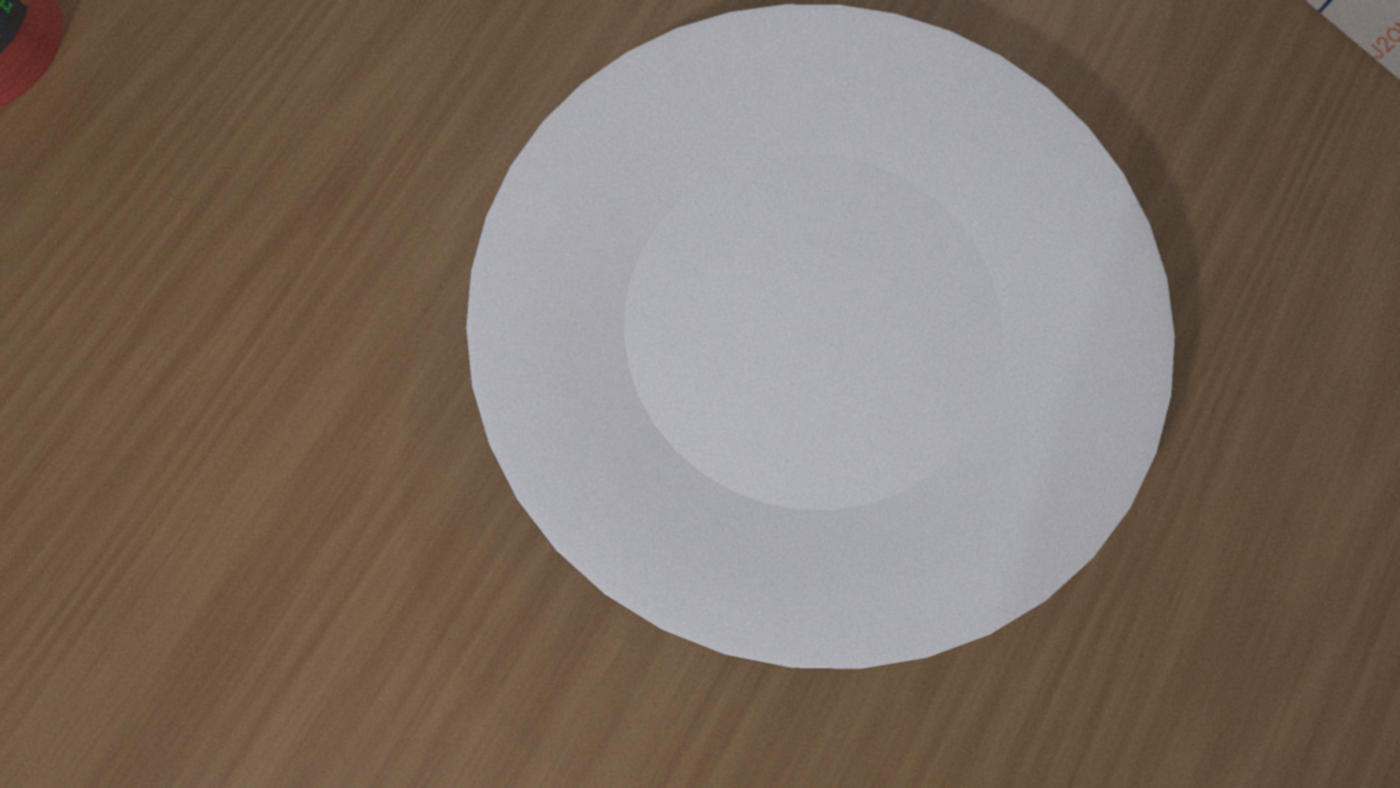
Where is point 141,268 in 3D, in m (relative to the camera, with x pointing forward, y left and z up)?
(0.272, 0.161, 0.036)

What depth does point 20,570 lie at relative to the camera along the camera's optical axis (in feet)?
0.817

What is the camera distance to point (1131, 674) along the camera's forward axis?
24.1cm

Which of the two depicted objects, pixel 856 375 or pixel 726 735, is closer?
pixel 726 735

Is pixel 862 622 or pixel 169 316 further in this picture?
pixel 169 316

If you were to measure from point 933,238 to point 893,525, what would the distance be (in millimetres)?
84

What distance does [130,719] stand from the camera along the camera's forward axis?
23.9 cm

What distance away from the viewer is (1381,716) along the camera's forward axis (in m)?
0.238

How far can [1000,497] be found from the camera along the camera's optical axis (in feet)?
0.796

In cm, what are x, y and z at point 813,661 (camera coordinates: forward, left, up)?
(22.4, -2.7, -6.3)

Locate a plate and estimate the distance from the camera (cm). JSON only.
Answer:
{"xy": [820, 336], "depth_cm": 26.2}

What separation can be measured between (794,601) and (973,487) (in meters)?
0.056

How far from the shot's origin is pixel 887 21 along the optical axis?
0.272 metres

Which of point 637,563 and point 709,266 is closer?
point 637,563

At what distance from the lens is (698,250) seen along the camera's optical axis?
26.9 centimetres

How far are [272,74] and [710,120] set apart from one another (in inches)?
5.36

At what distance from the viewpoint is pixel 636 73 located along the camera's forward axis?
0.883ft

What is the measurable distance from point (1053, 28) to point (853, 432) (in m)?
0.146
